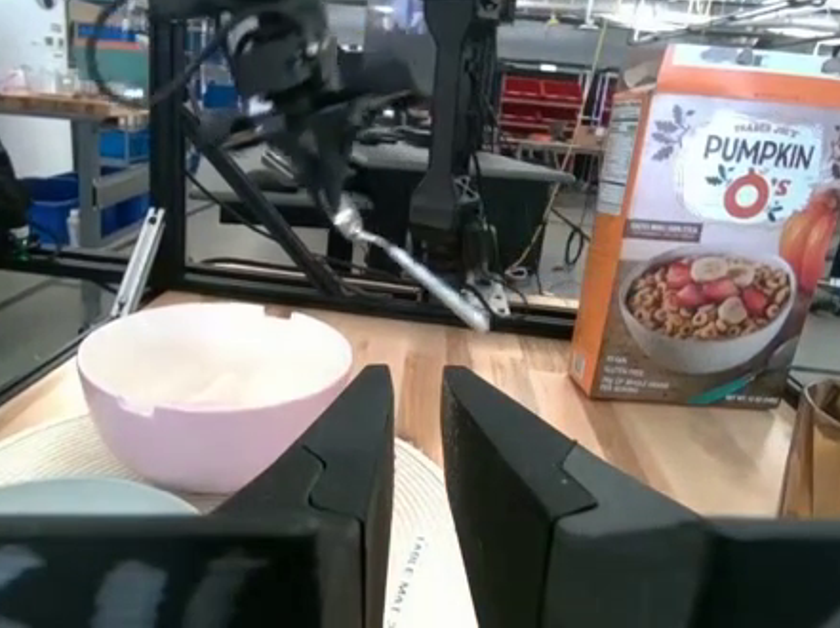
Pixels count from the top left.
What size is the box seen at (736, 132) along its longest edge? Tell me briefly.
Answer:
About 33.8 cm.
Please report the distance between the lens and the box seen at (736, 132). Tell me briefly.
Answer:
Maybe 54.0 cm.
I'm wondering whether the box seen at (736, 132) is less wide than 17 cm.
Answer:
No.
